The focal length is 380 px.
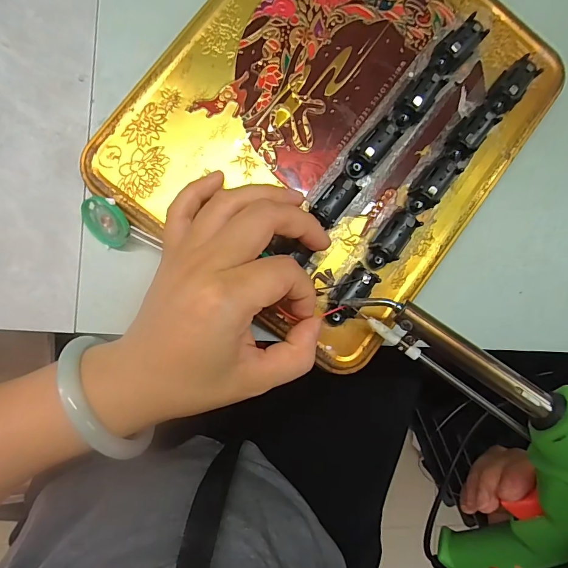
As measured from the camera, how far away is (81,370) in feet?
0.60

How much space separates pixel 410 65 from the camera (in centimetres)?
22.3

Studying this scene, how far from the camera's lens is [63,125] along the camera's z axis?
0.21 meters

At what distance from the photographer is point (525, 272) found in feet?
0.81

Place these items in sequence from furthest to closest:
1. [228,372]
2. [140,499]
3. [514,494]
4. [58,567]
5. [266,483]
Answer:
[266,483] → [140,499] → [58,567] → [514,494] → [228,372]

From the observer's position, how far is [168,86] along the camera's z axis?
20.8 cm

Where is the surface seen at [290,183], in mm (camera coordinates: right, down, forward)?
(4, -56, 213)

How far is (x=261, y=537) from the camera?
1.000 ft

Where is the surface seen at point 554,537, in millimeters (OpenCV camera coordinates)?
(137, 128, 194)

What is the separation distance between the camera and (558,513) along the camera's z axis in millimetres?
186

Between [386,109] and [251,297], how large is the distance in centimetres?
14.3

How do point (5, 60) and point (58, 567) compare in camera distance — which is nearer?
point (5, 60)

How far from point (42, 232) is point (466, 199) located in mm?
242

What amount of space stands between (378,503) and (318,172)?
1.292 feet

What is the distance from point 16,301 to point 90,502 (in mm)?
202

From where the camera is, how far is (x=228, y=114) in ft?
0.69

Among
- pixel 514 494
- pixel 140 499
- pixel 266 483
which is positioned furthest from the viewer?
pixel 266 483

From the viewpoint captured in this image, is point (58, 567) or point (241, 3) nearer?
point (241, 3)

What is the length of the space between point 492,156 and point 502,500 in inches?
7.64

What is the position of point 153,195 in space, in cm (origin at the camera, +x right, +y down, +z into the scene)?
(-7.0, -4.8, 20.7)

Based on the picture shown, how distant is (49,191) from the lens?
0.698ft

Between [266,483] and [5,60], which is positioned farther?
[266,483]

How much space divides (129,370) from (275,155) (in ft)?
0.44
